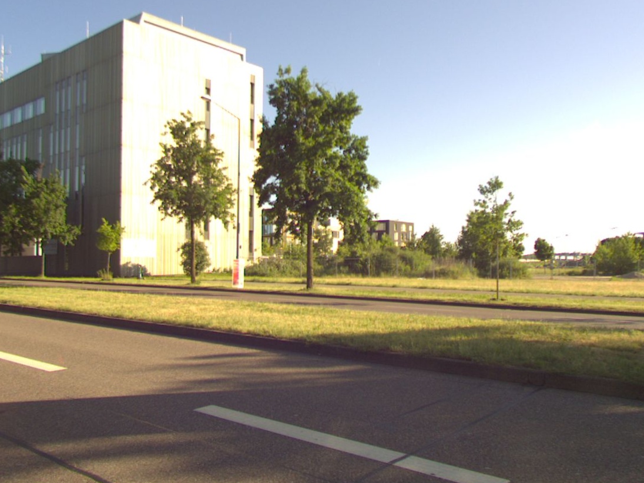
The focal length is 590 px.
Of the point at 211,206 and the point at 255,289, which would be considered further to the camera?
the point at 255,289

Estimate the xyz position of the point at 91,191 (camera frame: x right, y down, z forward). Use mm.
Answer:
(-22669, -4816, 57355)

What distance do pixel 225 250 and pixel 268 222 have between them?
31.3 metres

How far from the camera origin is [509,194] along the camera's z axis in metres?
22.8

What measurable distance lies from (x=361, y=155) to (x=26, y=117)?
175ft

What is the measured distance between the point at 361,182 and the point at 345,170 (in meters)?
0.98

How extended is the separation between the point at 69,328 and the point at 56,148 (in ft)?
187

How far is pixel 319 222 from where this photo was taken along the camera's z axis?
3107cm

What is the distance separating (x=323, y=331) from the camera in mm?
9577

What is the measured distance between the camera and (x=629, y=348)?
7.68 m

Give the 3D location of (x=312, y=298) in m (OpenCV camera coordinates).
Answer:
(-0.45, 2.58, 27.38)

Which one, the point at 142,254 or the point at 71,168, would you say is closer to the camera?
the point at 142,254

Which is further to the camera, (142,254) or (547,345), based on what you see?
(142,254)

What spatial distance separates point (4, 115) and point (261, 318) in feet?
240

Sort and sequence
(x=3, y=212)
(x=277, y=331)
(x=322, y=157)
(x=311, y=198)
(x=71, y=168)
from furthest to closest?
(x=71, y=168) > (x=3, y=212) > (x=311, y=198) > (x=322, y=157) > (x=277, y=331)

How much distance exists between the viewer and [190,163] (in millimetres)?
34272

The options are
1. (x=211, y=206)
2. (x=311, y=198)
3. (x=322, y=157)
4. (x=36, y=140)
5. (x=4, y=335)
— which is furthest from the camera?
(x=36, y=140)

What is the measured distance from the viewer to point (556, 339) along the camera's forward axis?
867 centimetres

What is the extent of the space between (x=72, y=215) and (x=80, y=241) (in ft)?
10.1

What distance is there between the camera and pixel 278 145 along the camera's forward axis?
28749mm

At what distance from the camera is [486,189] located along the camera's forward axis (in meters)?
23.6

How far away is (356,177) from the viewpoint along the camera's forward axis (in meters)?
29.5

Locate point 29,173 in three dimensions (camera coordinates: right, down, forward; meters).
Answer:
(-28.86, -6.54, 57.39)
